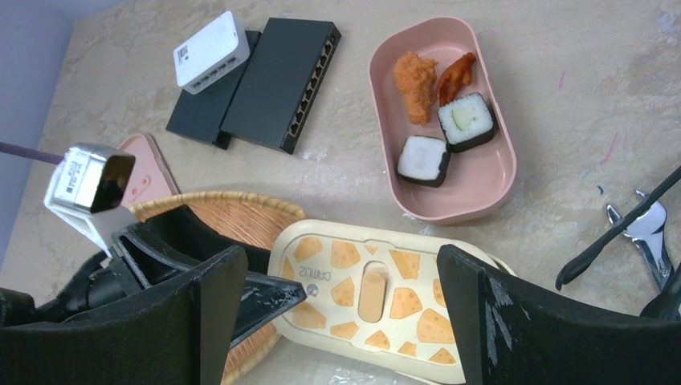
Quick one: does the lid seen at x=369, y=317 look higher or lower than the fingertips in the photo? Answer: In the photo, the lid seen at x=369, y=317 appears lower than the fingertips.
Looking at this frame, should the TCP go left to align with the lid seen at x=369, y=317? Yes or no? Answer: no
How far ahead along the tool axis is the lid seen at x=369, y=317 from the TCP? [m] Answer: That'd be 0.036 meters.
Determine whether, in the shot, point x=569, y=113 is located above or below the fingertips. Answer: Point x=569, y=113 appears above the fingertips in the shot.
